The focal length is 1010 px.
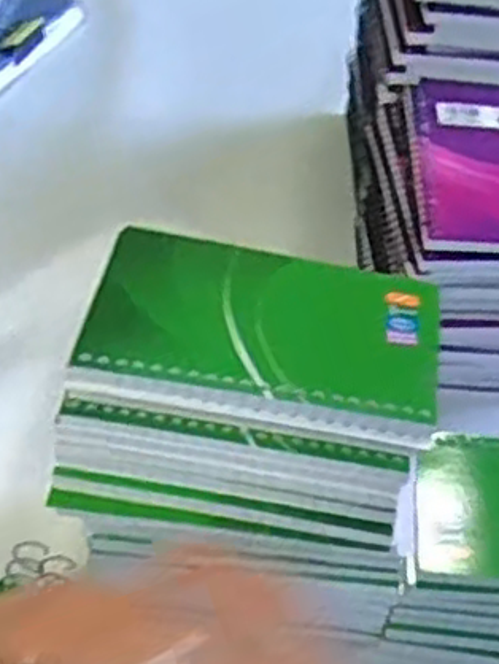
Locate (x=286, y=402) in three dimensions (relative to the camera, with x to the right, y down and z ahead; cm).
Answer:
(1.3, 2.5, 35.0)

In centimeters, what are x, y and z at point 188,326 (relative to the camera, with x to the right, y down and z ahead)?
(-2.2, -0.2, 37.4)

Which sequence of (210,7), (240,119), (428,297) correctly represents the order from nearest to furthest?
(428,297), (240,119), (210,7)

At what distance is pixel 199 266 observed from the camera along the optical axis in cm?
40.2

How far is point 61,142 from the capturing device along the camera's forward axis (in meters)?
0.712

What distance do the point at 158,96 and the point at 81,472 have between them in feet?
1.449

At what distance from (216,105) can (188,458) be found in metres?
0.427

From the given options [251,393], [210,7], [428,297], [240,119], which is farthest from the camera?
[210,7]

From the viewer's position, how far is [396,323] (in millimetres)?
387

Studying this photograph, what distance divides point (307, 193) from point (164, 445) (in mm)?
325

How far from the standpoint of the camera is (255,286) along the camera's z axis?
1.293ft

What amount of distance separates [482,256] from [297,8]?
39.1cm

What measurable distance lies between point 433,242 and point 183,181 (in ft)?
0.790

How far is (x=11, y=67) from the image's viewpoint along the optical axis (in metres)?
0.743

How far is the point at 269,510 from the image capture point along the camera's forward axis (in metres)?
0.372

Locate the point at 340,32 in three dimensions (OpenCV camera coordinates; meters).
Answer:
(0.068, -0.220, 0.772)

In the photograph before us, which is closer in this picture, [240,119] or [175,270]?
[175,270]

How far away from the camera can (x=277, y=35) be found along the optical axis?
30.99 inches

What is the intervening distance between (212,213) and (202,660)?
0.449m

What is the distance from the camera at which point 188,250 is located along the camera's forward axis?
1.343 ft

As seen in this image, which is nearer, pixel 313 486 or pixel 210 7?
pixel 313 486

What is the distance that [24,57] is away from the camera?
0.752m

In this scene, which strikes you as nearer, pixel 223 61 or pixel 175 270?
pixel 175 270
